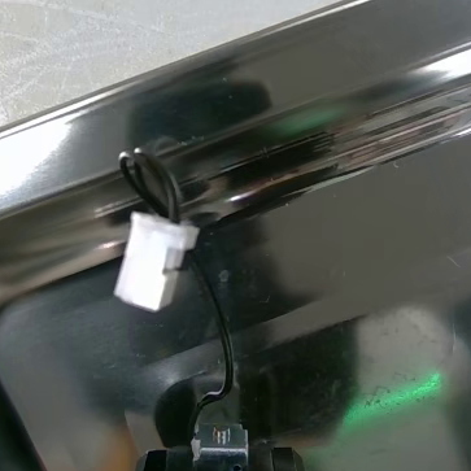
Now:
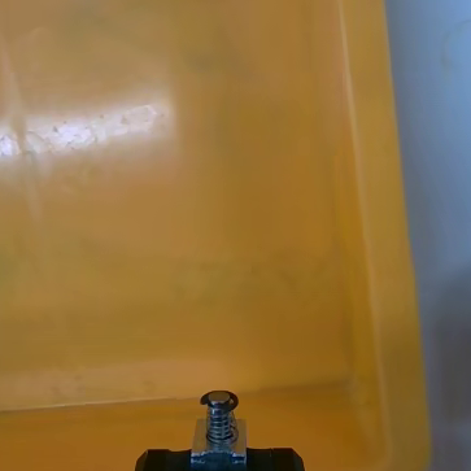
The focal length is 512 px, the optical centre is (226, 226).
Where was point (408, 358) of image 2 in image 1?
out of view
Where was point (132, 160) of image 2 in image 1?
out of view
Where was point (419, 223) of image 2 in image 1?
out of view
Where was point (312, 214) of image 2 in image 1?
out of view
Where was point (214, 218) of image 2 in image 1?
out of view
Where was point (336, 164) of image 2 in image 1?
out of view
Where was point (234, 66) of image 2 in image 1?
out of view
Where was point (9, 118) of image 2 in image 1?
out of view
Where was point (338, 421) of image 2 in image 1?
out of view
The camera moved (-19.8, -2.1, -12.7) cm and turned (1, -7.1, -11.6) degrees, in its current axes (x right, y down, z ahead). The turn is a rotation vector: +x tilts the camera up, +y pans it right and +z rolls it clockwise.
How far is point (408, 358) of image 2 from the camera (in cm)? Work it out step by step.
Same point in image 1: out of view, so can't triangulate
Depth by eye ≈ 18.9 cm
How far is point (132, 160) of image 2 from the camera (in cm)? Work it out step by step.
Same point in image 1: out of view, so can't triangulate
Depth by eye ≈ 25.5 cm
